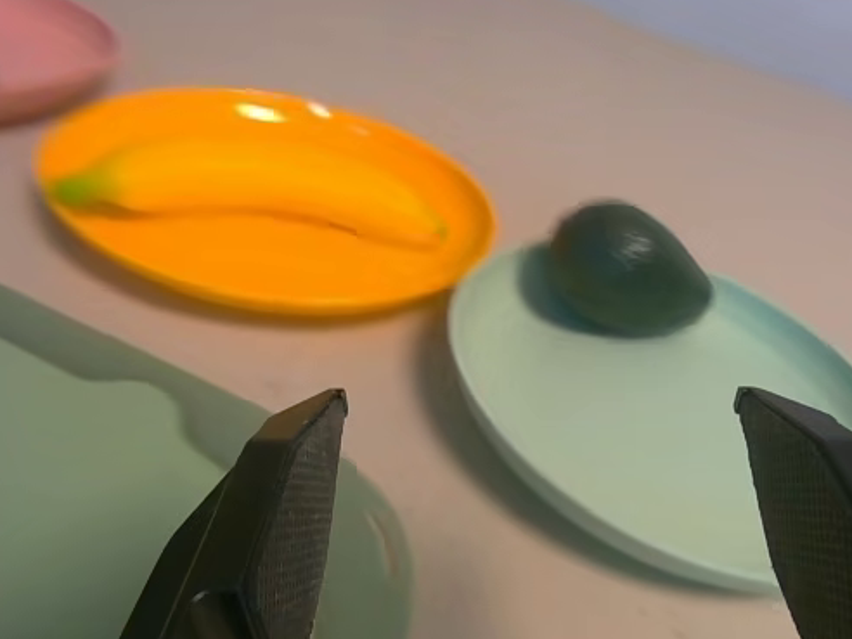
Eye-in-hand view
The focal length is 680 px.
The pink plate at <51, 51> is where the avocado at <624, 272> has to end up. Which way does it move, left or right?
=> left
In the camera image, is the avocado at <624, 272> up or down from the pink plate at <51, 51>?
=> down
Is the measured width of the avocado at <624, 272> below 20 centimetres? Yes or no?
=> yes
